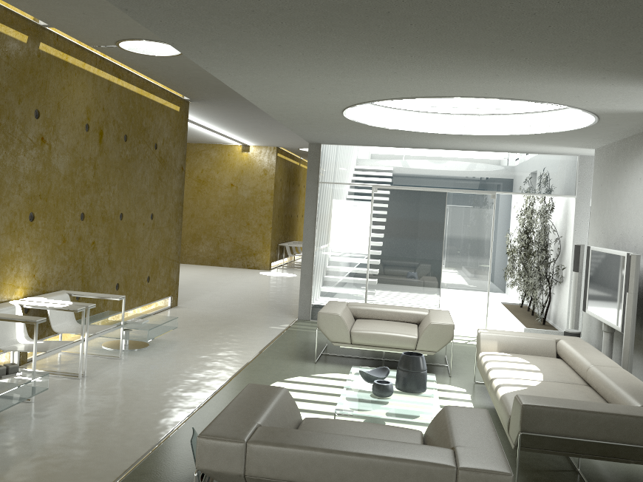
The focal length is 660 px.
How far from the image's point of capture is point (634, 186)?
6.99 metres

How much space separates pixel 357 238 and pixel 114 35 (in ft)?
15.7

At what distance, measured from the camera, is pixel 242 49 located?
423 cm

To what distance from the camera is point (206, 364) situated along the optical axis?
689 centimetres

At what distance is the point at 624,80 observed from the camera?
453 cm

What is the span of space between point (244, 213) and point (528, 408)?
1387cm

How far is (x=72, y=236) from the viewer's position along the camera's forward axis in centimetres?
710

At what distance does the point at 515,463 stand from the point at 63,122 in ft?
17.5

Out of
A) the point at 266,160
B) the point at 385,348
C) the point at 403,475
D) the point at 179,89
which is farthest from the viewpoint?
the point at 266,160

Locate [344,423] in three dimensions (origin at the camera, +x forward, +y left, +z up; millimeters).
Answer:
(3960, -134, -1090)

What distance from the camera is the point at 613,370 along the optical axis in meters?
5.23

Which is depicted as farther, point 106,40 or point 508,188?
point 508,188

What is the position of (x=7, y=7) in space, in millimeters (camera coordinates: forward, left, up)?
(5614, 2759, 2046)

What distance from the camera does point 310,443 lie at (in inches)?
123

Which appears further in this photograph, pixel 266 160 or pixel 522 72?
pixel 266 160

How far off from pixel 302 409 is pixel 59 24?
423 centimetres

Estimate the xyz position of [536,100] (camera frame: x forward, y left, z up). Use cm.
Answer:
(545, -178, 116)

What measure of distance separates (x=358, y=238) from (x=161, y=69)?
380 centimetres

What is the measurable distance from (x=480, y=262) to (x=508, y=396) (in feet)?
16.2

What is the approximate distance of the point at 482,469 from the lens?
2998 mm

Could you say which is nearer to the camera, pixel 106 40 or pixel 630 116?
pixel 630 116

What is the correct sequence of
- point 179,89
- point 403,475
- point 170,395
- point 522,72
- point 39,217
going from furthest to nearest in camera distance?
point 179,89
point 39,217
point 170,395
point 522,72
point 403,475

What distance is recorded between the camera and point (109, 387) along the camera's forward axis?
228 inches
